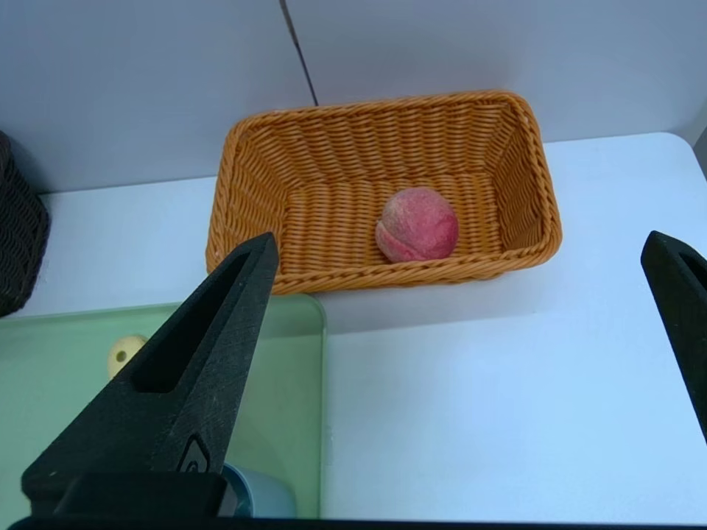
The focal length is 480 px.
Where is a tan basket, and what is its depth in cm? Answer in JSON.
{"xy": [319, 160], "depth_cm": 50.3}
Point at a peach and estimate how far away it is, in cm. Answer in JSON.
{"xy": [417, 223], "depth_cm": 40.6}
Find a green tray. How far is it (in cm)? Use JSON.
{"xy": [34, 358], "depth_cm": 45.7}
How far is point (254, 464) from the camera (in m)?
0.399
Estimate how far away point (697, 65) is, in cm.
47.0
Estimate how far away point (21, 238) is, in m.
0.480
